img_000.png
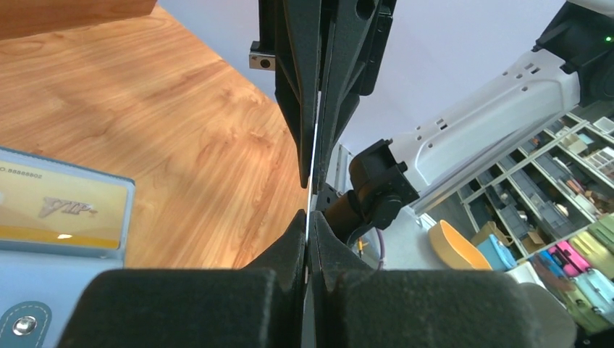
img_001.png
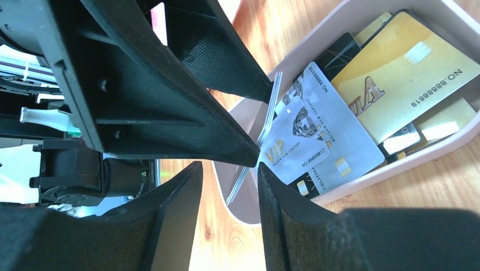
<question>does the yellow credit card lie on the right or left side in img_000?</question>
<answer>left</answer>
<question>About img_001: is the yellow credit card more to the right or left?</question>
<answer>right</answer>
